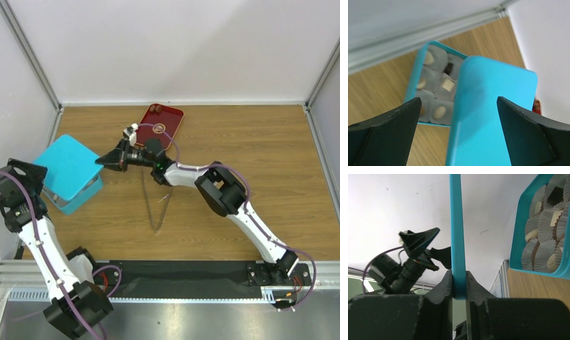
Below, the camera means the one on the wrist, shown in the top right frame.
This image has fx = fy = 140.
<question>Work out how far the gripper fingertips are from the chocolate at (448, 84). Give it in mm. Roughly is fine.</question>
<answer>roughly 197 mm</answer>
